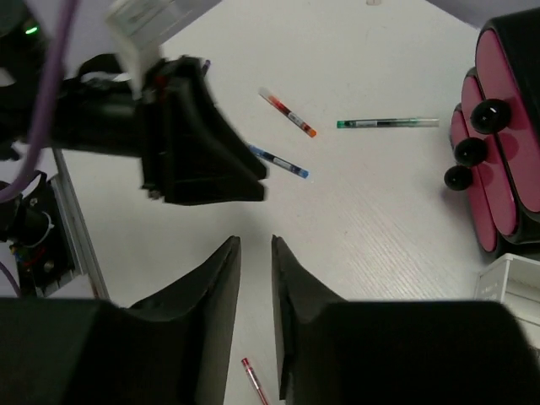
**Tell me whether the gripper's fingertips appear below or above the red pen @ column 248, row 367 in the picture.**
Above.

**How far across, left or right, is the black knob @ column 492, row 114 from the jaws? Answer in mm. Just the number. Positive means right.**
193

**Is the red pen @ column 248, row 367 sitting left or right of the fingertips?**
left

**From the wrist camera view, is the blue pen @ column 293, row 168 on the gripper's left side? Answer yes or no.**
No.

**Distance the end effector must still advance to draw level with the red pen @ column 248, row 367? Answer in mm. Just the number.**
22

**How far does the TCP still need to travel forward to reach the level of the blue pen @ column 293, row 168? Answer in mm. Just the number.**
274

